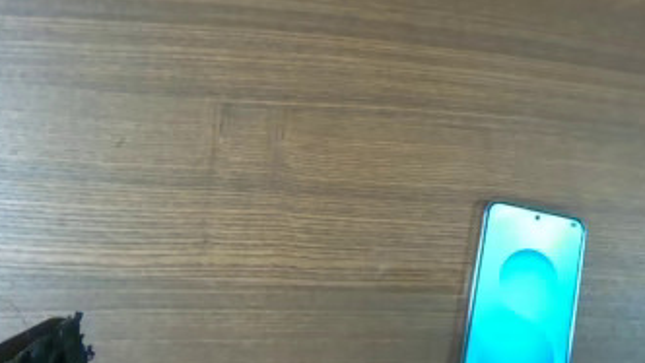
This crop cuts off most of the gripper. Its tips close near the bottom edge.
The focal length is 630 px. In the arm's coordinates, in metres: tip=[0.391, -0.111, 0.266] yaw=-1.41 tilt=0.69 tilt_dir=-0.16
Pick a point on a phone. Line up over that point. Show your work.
Phone: at (531, 251)
Spot straight below the gripper: (266, 281)
Gap right in the picture ≈ 0.164 m
Gap up in the picture ≈ 0.019 m
Picture right, in the arm's axes = (cos(yaw), sin(yaw)) = (cos(-1.41), sin(-1.41)) = (0.160, -0.987)
Picture up, in the arm's axes = (-sin(yaw), cos(yaw)) = (0.987, 0.160)
Move = gap right × picture right + gap up × picture up = 0.164 × (0.160, -0.987) + 0.019 × (0.987, 0.160) = (0.045, -0.159) m
Goal = tip + move = (0.391, -0.111) + (0.045, -0.159) = (0.436, -0.270) m
Distance to move = √(0.045² + (-0.159)²) = 0.165 m
Lined up before the move (within 0.02 m)? 0.165 ≥ 0.02, so no
